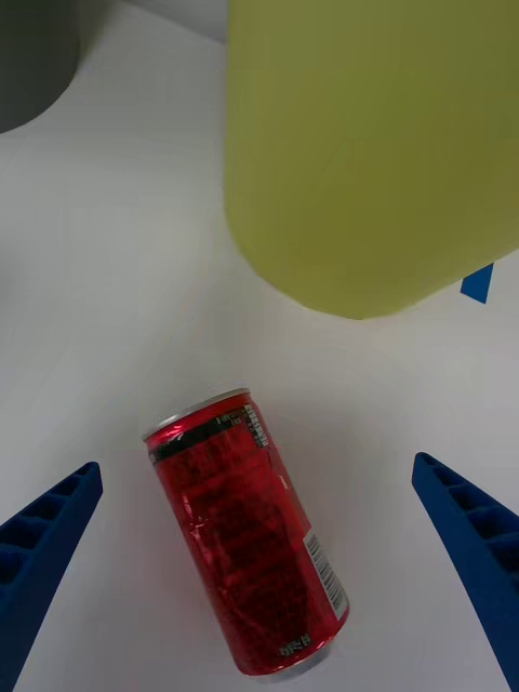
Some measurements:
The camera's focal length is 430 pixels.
**Estimate how far from the lens the red can located at (276, 599) is. In meters, please.**
0.154 m

**i wonder if the red can located at (276, 599) is wider than 0.11 m**
No

**What length does the red can located at (276, 599) have? In meters, please.**
0.102 m

